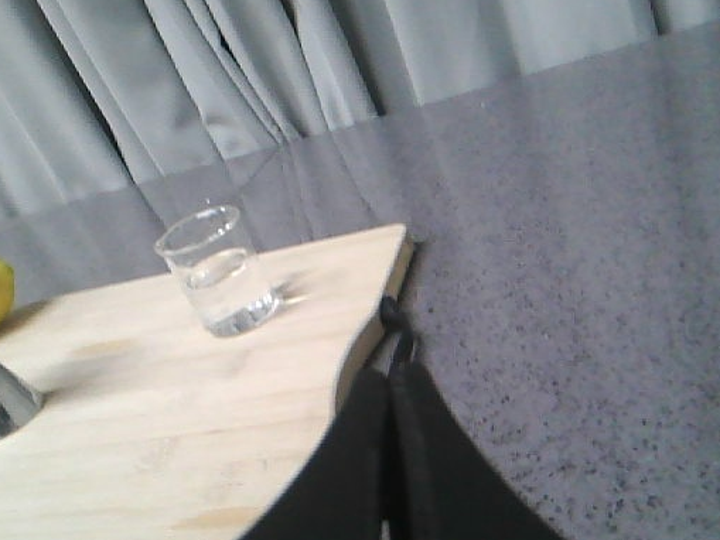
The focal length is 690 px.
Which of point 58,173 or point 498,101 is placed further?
point 58,173

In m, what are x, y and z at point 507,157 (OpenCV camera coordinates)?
(0.113, -0.086, 0.522)

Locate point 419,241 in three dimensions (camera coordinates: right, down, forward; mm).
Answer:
(39, -19, 450)

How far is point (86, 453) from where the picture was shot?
0.342 m

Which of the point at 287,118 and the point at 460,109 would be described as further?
the point at 287,118

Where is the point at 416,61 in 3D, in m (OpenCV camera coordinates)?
(0.059, -0.219, 0.715)

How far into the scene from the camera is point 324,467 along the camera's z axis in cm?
8.5

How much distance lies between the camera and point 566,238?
1.264 feet

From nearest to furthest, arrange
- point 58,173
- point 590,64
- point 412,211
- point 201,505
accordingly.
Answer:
point 201,505
point 412,211
point 590,64
point 58,173

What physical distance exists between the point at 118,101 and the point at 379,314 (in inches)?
22.70

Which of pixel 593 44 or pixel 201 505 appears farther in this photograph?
pixel 593 44

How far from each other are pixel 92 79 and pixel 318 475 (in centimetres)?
81.9

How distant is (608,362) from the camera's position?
28.7cm

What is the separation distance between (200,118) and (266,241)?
336 millimetres

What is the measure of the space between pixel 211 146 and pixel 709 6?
55.5 cm

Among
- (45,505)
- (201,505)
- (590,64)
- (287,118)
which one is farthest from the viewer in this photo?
(287,118)

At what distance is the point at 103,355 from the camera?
0.428 metres

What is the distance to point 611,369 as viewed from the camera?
283mm

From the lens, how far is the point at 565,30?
675 millimetres

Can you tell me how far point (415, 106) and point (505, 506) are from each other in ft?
2.280

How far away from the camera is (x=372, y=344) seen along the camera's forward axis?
0.354 meters

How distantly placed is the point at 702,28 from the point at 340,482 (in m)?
0.678

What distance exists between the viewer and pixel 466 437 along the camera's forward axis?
0.091m
